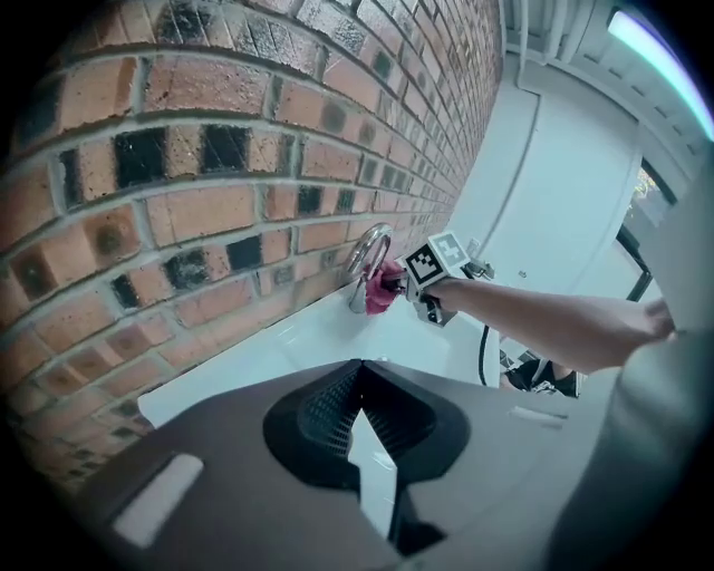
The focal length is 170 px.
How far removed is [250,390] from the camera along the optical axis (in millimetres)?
65

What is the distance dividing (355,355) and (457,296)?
0.253 meters

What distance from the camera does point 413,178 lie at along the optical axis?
0.422m

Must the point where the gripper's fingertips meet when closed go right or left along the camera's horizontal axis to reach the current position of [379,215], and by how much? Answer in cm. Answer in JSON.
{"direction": "right", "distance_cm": 4.5}

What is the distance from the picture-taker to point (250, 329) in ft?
0.875

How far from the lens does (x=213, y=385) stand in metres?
0.196

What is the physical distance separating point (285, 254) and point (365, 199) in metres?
0.194

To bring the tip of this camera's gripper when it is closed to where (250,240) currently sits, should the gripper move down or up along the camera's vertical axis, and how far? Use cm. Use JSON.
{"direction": "up", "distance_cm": 10.7}

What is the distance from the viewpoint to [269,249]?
0.218 m

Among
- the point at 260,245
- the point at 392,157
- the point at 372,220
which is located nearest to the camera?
the point at 260,245

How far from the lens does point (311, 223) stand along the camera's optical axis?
9.97 inches

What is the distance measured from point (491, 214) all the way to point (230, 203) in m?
1.572

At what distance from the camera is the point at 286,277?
27.4cm

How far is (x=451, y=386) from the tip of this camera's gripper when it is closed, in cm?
5.6

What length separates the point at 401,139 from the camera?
0.284m

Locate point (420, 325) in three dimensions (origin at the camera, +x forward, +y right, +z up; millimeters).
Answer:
(524, 201, -139)

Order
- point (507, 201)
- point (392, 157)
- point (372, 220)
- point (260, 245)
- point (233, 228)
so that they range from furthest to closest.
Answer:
point (507, 201), point (372, 220), point (392, 157), point (260, 245), point (233, 228)

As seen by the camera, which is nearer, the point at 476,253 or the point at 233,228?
the point at 233,228

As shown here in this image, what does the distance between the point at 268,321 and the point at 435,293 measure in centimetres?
31.5

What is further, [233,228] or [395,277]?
[395,277]

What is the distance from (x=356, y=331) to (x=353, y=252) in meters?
0.238

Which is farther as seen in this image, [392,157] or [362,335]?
[362,335]

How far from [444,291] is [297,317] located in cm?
29.7

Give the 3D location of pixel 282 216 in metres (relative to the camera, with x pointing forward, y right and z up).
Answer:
(0.206, -0.101, 0.088)

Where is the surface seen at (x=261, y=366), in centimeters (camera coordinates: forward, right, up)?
(26.7, -17.8, -15.5)

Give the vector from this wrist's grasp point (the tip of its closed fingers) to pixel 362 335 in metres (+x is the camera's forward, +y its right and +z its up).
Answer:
(0.305, 0.001, -0.080)

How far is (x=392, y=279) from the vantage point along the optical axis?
34.5cm
